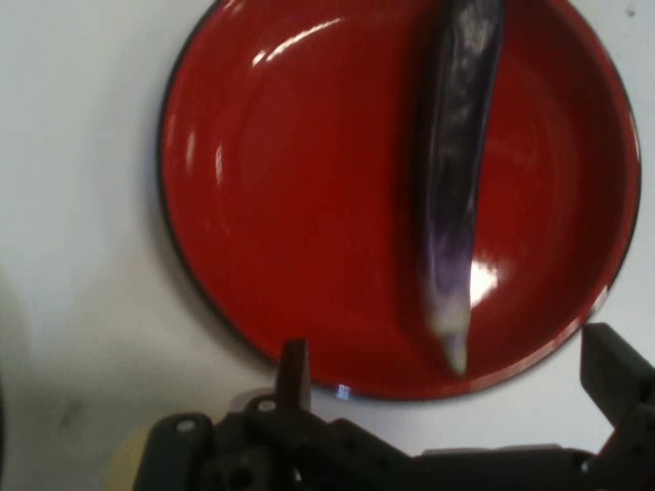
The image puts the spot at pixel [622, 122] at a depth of 13.0 inches.
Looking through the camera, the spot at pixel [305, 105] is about 13.5 inches away.
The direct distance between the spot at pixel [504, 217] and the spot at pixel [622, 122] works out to 3.1 inches.
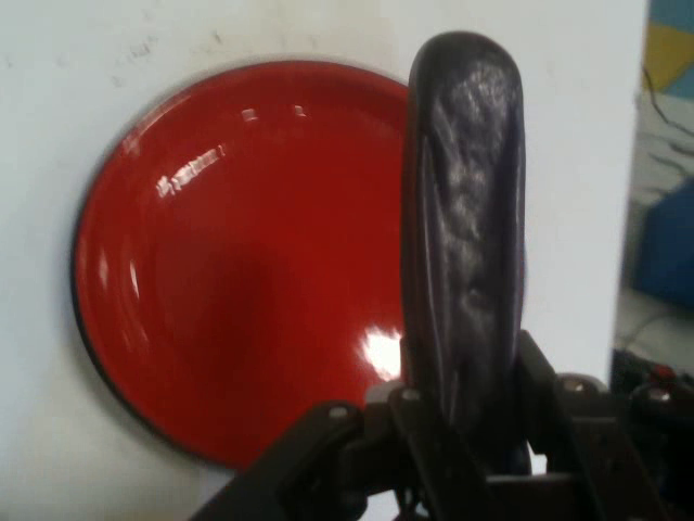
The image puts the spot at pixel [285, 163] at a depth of 15.7 inches.
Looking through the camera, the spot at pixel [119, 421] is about 13.8 inches away.
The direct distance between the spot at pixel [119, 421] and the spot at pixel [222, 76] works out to 7.9 inches.
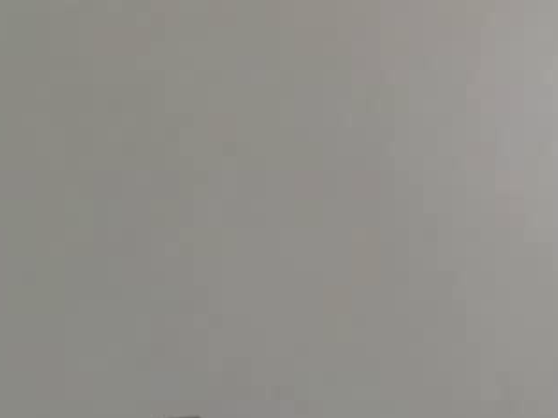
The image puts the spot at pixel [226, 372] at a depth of 12.5 inches.
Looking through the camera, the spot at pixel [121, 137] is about 12.7 inches away.
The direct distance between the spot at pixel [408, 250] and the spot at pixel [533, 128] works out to 2.0 inches.
